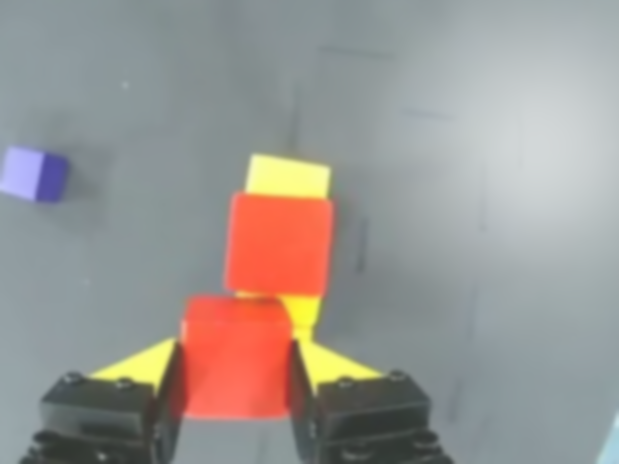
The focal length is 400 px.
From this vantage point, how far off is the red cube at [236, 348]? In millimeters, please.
101
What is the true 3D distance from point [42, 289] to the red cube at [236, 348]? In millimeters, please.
195
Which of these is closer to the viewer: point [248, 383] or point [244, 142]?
point [248, 383]
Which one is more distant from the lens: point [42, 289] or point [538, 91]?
point [538, 91]
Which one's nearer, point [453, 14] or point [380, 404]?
point [380, 404]
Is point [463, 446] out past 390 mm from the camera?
no
